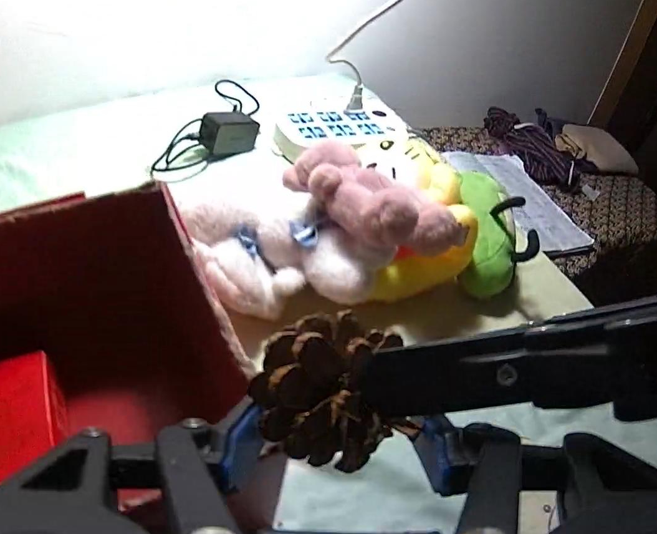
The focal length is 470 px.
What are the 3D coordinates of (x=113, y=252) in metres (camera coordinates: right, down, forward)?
(-0.145, -0.011, 0.290)

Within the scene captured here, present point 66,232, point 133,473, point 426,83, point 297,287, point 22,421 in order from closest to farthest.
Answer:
point 133,473
point 22,421
point 66,232
point 297,287
point 426,83

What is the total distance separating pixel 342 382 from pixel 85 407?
0.252 m

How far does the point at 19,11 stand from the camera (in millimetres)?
454

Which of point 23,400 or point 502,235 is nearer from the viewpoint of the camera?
point 23,400

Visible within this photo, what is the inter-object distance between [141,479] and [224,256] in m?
0.266

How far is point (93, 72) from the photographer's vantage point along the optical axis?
1.904 feet

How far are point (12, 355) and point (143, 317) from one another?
0.364 ft

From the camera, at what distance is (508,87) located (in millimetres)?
1029

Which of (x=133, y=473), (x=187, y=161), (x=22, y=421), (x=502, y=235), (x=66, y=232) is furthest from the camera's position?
(x=187, y=161)

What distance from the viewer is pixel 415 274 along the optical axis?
0.392 metres

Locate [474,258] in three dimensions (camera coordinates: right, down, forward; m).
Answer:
(0.134, -0.009, 0.413)

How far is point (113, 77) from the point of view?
604 mm

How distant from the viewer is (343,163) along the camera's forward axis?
389 millimetres

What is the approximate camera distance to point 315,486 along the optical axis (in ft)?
0.925

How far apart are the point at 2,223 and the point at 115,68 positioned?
0.470 meters

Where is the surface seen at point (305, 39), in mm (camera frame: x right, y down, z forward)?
(-43, -386, 723)

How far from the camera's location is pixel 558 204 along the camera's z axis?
87.3 cm

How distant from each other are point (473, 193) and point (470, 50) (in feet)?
2.083

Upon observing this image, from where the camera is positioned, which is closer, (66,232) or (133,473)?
(133,473)

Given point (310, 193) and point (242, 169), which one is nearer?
point (310, 193)

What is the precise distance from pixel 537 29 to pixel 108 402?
3.693ft

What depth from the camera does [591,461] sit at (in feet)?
0.250
